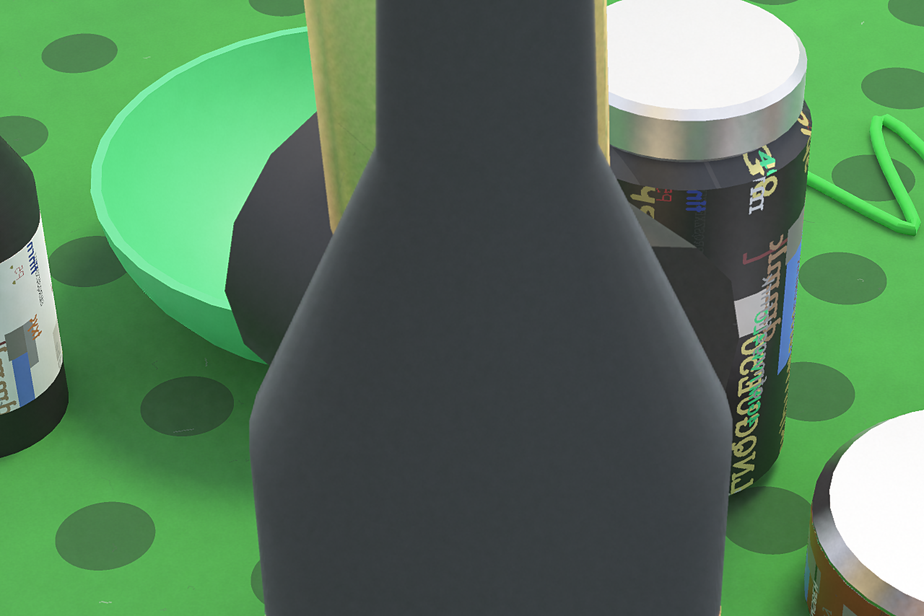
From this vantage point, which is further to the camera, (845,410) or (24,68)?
(24,68)

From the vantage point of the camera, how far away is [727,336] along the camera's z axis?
478mm

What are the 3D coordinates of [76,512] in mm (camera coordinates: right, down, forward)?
(-104, 55, 622)

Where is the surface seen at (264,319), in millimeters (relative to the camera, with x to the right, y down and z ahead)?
(-42, 3, 485)

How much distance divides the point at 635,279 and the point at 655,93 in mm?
218

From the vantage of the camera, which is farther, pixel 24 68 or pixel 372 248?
pixel 24 68

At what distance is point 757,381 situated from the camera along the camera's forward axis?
59.5 centimetres

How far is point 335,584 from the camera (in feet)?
1.126

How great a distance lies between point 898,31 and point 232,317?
0.308 m

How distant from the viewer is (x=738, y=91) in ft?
1.793

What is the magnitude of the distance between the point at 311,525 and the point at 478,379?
3.7 centimetres

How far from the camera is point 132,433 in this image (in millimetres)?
647

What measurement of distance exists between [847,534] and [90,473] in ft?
0.688

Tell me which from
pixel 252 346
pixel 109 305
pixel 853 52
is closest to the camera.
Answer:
pixel 252 346

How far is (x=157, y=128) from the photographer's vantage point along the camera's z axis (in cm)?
70.3

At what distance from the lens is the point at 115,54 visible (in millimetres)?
809

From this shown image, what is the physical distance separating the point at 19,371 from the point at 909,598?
24.7 centimetres

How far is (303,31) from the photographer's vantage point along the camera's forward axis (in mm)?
726

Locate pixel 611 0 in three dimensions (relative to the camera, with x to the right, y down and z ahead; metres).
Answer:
(0.054, -0.111, 0.833)

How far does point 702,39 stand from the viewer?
56.5 centimetres

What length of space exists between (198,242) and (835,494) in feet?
0.739

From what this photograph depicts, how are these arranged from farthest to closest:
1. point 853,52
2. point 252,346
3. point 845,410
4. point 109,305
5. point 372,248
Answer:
point 853,52, point 109,305, point 845,410, point 252,346, point 372,248
